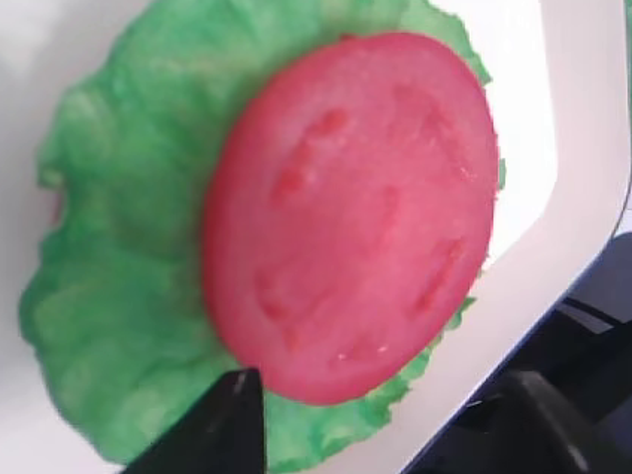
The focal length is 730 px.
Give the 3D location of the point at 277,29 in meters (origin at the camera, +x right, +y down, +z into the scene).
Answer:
(-0.007, -0.038, 0.135)

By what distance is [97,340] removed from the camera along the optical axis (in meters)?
0.133

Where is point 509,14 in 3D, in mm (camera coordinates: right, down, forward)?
(57, -66, 213)

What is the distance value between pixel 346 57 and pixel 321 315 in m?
0.054

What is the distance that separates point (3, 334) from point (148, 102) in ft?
0.178

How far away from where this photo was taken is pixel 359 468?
0.209m

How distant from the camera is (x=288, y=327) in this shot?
151 millimetres

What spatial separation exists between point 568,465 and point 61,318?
84 millimetres

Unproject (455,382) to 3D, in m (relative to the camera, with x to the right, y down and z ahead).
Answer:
(0.043, 0.045, 0.224)

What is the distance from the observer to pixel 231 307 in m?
0.143

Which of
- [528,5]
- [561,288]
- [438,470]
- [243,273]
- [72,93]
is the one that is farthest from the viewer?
[438,470]

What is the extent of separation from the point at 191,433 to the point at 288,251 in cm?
5.4

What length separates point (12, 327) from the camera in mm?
144

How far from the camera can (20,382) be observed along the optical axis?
14.8cm

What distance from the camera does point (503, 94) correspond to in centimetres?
22.3

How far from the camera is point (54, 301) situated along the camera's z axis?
124mm

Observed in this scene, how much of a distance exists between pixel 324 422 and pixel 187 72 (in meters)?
0.095

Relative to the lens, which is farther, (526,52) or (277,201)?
(526,52)

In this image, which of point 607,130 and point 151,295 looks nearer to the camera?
point 151,295

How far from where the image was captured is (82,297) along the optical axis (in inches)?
5.02

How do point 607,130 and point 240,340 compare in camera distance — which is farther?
point 607,130

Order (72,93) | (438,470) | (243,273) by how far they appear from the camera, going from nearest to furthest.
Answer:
(72,93) < (243,273) < (438,470)

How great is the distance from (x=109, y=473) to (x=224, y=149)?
0.267ft
